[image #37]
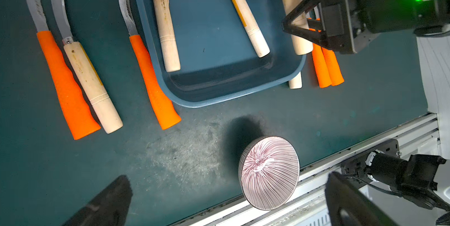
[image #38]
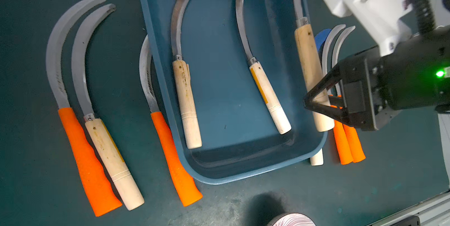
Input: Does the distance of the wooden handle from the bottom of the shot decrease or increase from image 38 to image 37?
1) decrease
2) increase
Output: 2
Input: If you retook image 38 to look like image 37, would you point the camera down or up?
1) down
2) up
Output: 1
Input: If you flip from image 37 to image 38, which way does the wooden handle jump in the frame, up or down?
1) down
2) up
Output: 1
